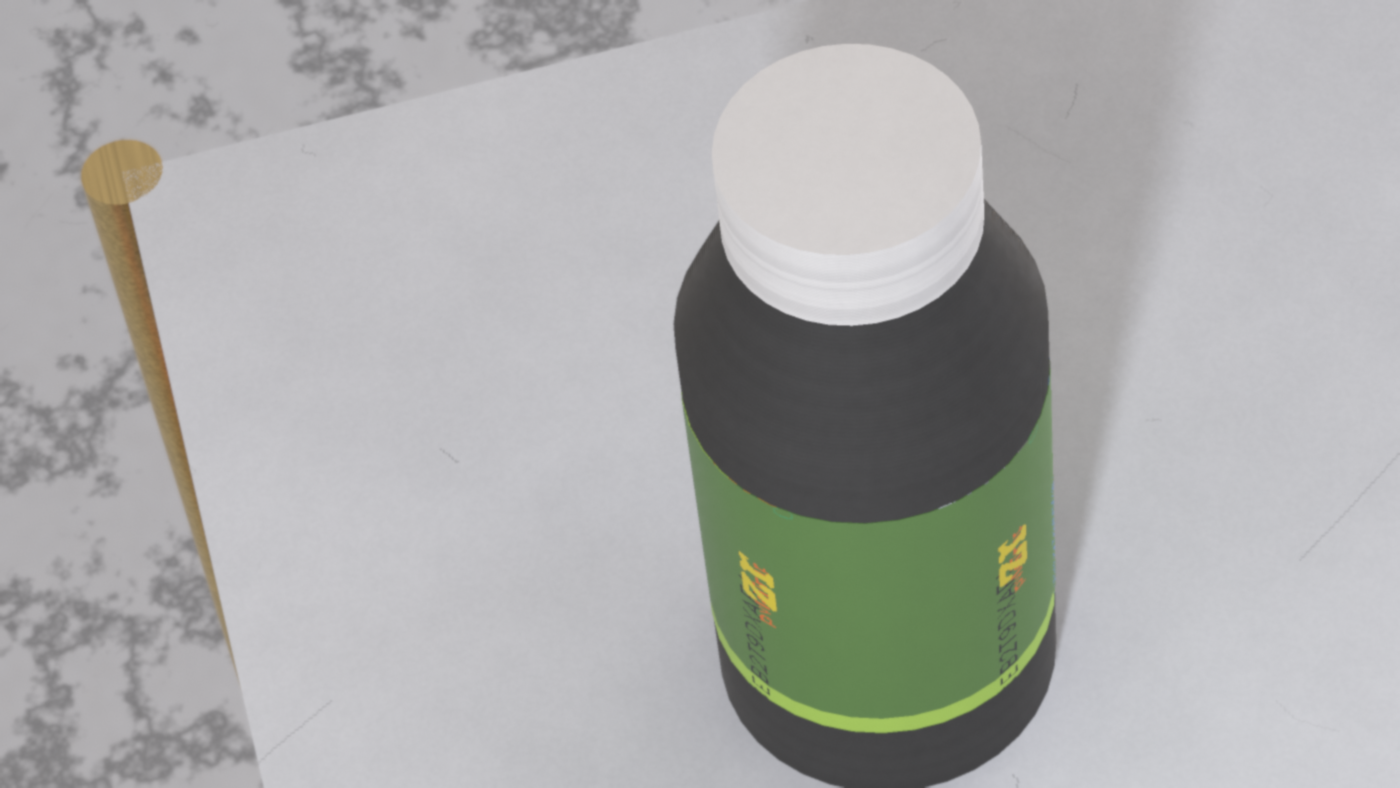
Q1. How far would I have to move to get from the bottle at (869,426) to point (475,257) in a straight line? Answer in a sentence.
A1. distance from the bottle at (869,426) to point (475,257) is roughly 5.1 inches

Q2. Is the camera more than 140 inches away from point (439,83)? Answer yes or no.
A2. no

Q3. Estimate the camera's range to the bottle at (869,426). Answer in a sentence.
A3. The camera's distance to the bottle at (869,426) comes out to 19.6 inches.

Q4. Looking at this photo, is point (245,749) farther from the camera than point (513,213)? Answer yes or no.
A4. yes

Q5. Which of these two is further from the camera: point (899,362), point (303,281)? Answer in a sentence.
A5. For point (899,362) versus point (303,281), the deeper object is point (303,281).

Q6. For this image, is the camera closer to point (876,201) or not, when compared with point (475,257)? Answer yes or no.
A6. yes

Q7. How far apart, point to point, are point (439,83) and point (876,201)? Answer in a sentence.
A7. The straight-line distance between point (439,83) and point (876,201) is 73.1 inches.

